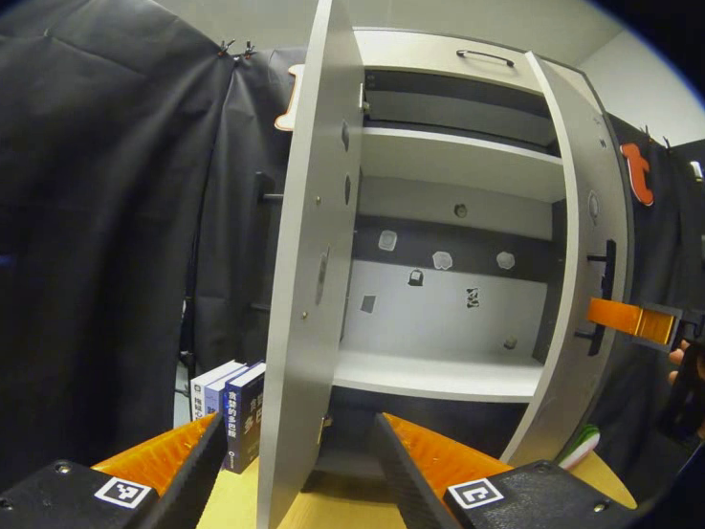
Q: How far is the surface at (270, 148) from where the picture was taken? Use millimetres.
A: 753 millimetres.
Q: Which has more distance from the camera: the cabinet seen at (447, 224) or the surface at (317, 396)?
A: The cabinet seen at (447, 224).
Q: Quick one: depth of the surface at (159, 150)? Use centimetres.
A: 52.2 centimetres.
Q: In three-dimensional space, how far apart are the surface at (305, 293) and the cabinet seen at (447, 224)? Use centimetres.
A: 53.9 centimetres.
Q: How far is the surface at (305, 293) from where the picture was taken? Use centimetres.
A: 20.9 centimetres.
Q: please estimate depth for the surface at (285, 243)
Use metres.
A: 0.182 metres.
